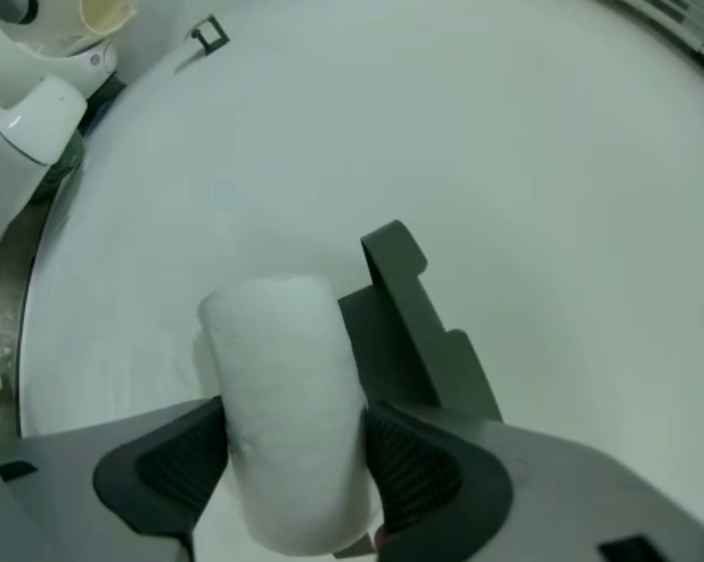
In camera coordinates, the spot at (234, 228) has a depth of 255 millimetres.
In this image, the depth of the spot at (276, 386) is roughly 84 millimetres.
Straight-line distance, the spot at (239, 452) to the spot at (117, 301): 352 millimetres.
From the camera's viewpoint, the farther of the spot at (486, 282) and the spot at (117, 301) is the spot at (117, 301).
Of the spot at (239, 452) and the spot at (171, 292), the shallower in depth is the spot at (239, 452).
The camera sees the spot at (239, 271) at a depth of 234 millimetres.
